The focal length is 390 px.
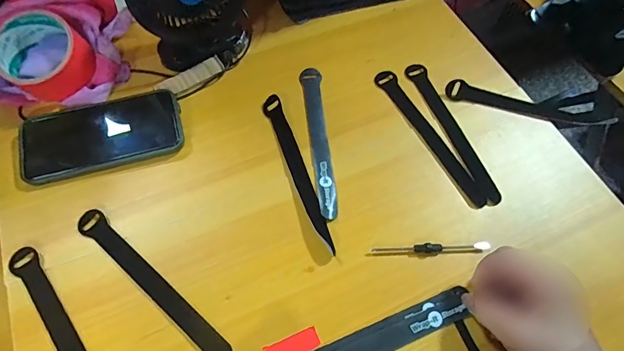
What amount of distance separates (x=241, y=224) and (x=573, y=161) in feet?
1.213

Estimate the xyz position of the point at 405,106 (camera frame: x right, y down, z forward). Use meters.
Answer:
(0.112, -0.084, 0.469)

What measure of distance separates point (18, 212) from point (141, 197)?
119mm

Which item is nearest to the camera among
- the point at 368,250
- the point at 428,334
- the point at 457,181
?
the point at 428,334

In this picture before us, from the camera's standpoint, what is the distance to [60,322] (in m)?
0.344

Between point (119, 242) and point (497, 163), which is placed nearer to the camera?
point (119, 242)

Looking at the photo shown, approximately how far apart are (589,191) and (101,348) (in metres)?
0.506

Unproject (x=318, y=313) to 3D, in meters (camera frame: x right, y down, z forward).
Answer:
(0.006, 0.125, 0.355)

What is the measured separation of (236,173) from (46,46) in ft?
0.902

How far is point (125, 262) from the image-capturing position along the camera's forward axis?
36.8 cm

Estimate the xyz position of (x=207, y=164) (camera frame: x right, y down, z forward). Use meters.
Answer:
(-0.114, -0.012, 0.425)

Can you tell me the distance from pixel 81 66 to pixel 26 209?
0.537 ft

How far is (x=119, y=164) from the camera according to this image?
41.4cm

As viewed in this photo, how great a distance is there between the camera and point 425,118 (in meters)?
0.460

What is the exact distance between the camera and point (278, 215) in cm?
39.8

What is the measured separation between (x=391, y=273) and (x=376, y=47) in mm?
289

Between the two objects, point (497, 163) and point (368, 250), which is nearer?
point (368, 250)

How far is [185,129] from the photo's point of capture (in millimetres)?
441

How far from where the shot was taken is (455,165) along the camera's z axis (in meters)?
0.431

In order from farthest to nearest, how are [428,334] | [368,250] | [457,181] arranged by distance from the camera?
[457,181]
[368,250]
[428,334]

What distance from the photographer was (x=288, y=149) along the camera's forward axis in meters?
0.429

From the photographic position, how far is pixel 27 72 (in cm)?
43.5

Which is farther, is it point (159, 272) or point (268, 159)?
point (268, 159)
